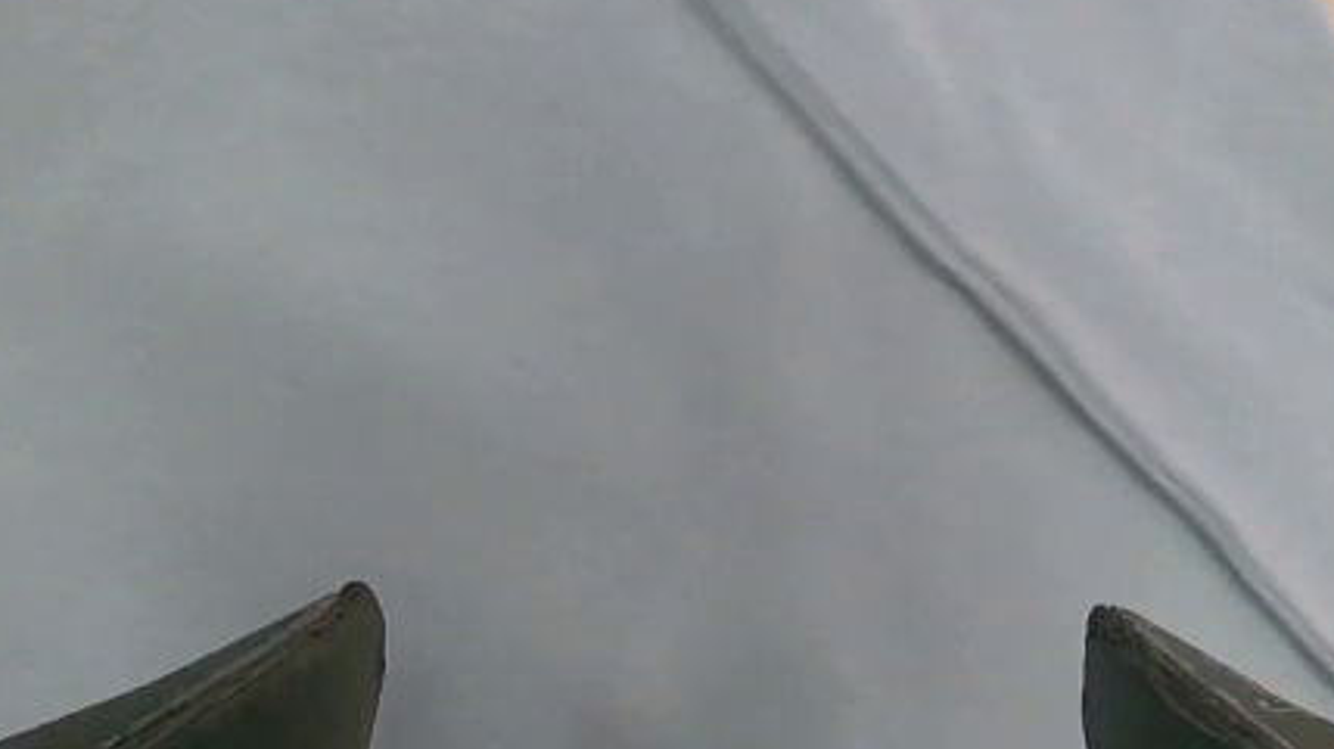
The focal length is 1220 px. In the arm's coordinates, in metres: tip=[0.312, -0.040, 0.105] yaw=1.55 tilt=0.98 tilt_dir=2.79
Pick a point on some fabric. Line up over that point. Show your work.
Fabric: at (763, 219)
Where the gripper would land: (532, 583)
Error right in the image ~ 0.045 m
Error up in the image ~ 0.075 m
Image right, in the arm's axes = (cos(yaw), sin(yaw)) = (cos(1.55), sin(1.55)) = (0.021, 1.000)
Image up, in the arm's axes = (-sin(yaw), cos(yaw)) = (-1.000, 0.021)
Move = error right * image right + error up * image up = 0.045 * (0.021, 1.000) + 0.075 * (-1.000, 0.021) = (-0.074, 0.047) m
Goal = tip + move = (0.312, -0.040) + (-0.074, 0.047) = (0.238, 0.007) m
Distance to move = sqrt((-0.074)**2 + 0.047**2) = 0.088 m
Lined up before moving (within 0.02 m)? 0.088 >= 0.02, so no
